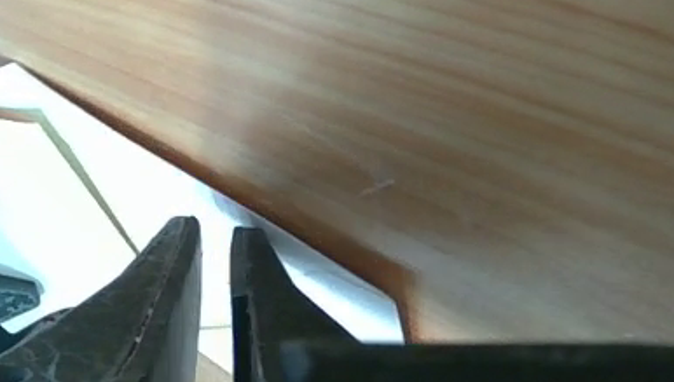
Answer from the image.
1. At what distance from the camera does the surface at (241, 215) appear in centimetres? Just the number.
15.3
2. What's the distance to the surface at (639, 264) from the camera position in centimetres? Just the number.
8.8
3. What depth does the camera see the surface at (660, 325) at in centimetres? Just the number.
9.4
